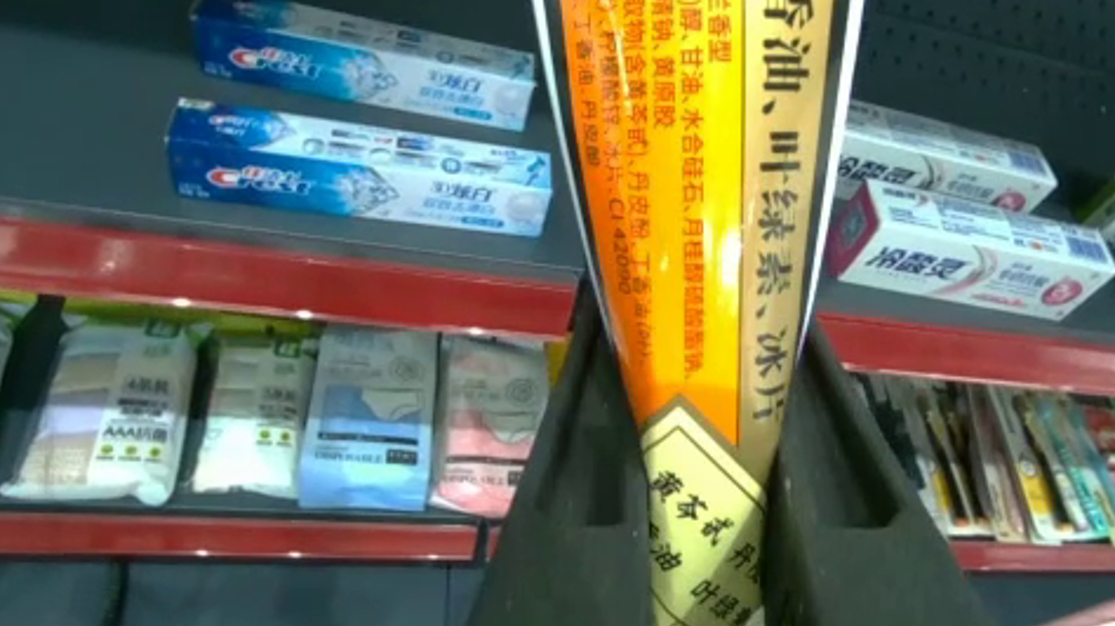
How much is the width of the box at (269, 41)? Use a full sentence.
The breadth of the box at (269, 41) is about 50 mm.

What's the end-to-end length of the box at (269, 41)? Use a full sentence.
The longest side of the box at (269, 41) is approximately 197 mm.

Give the depth of the box at (269, 41) relative to the camera. Use a full sentence.
From where the picture was taken, the box at (269, 41) is about 458 mm away.

